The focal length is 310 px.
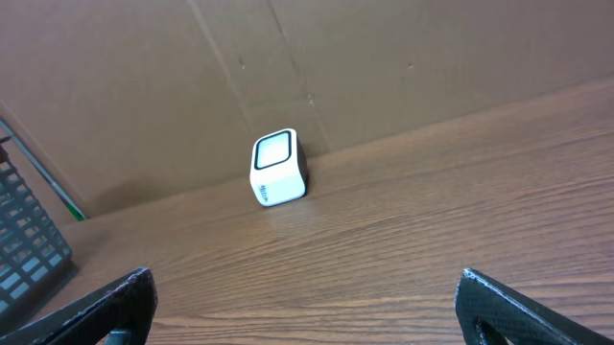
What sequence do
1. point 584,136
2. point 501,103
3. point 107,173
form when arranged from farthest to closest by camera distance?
point 107,173
point 501,103
point 584,136

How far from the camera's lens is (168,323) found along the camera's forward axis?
0.385 metres

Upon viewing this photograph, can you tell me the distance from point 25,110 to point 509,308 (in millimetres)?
1066

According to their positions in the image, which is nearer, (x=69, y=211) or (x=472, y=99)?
(x=472, y=99)

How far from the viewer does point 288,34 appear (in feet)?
1.843

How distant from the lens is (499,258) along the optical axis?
0.287 metres

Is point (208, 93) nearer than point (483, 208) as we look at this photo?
No

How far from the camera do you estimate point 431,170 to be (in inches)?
17.89

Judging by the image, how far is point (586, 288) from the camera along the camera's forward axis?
0.236m

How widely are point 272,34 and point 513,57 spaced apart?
409 millimetres

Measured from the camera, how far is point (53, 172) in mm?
879

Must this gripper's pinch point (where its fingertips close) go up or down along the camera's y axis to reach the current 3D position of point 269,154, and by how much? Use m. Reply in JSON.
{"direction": "up", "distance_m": 0.064}

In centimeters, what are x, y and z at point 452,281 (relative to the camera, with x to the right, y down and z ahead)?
(13.6, 10.2, 28.5)

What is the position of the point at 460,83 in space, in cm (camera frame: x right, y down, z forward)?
(27.2, -15.2, 53.7)

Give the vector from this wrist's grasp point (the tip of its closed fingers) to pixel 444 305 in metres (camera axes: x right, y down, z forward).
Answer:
(0.122, 0.081, 0.173)

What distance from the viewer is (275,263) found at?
0.407m

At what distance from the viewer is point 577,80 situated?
19.60 inches

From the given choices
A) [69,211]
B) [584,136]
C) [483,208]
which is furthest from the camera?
[69,211]

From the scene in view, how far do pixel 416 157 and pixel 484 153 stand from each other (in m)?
0.098

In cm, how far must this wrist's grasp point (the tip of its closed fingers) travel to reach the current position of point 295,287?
27.8

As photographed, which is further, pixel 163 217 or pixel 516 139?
pixel 163 217

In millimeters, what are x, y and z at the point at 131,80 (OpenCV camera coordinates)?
(-379, -199, 679)

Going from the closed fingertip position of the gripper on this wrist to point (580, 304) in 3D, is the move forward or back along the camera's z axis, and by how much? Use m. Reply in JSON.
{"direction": "forward", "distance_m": 0.133}

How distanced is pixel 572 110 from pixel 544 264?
30.7cm

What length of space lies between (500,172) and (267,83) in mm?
429

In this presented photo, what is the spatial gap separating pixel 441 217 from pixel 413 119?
0.898 feet

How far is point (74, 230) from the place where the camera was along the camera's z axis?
88.8 cm
